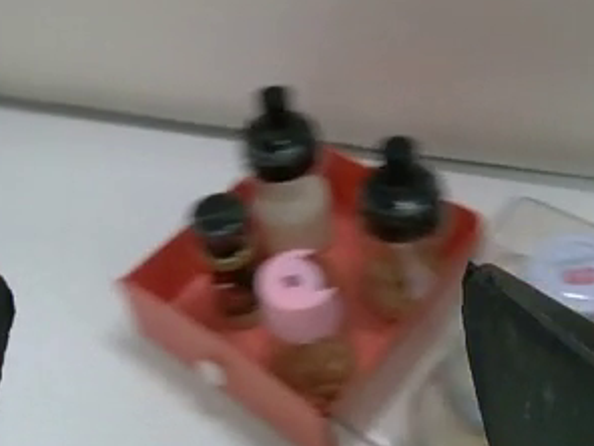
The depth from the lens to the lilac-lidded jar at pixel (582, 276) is 463 mm.
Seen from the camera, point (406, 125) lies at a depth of 695 mm.
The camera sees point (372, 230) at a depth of 515 mm.
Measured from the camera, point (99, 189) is 705 mm away.
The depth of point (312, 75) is 688 mm.
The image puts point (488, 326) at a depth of 135 mm.
